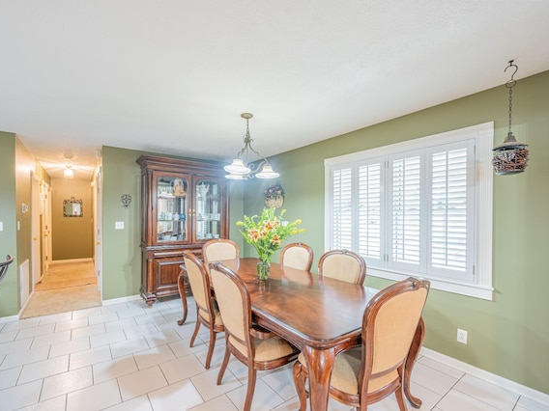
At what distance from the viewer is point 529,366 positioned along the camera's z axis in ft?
6.50

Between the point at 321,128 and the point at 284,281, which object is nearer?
the point at 284,281

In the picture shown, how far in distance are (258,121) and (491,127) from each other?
212cm

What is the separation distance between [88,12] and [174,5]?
1.48 ft

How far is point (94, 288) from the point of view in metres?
4.73

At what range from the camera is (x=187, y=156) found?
15.4ft

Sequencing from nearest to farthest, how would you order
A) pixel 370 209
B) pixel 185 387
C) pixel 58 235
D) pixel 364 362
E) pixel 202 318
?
pixel 364 362 < pixel 185 387 < pixel 202 318 < pixel 370 209 < pixel 58 235

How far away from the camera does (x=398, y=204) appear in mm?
2759

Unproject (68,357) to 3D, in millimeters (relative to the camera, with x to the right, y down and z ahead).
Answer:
(-1955, 1441, 2475)

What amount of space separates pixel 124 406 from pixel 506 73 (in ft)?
12.0

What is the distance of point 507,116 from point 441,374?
220 centimetres

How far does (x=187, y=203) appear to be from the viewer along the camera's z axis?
14.0 feet

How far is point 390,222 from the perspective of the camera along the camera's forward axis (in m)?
2.84

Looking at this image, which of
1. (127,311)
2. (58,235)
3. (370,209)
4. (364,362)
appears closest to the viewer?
(364,362)

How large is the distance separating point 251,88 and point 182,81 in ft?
1.79

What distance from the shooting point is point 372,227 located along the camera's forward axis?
3015 mm

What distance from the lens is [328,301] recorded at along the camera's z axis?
1.85 metres

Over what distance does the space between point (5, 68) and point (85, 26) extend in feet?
3.04

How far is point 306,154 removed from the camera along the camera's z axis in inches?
157

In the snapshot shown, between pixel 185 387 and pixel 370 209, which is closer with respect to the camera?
pixel 185 387

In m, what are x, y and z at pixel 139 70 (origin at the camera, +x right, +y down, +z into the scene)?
(-0.97, -0.97, 1.88)

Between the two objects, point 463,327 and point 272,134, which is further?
point 272,134

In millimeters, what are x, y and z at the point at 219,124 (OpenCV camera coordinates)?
(-633, -935, 3044)
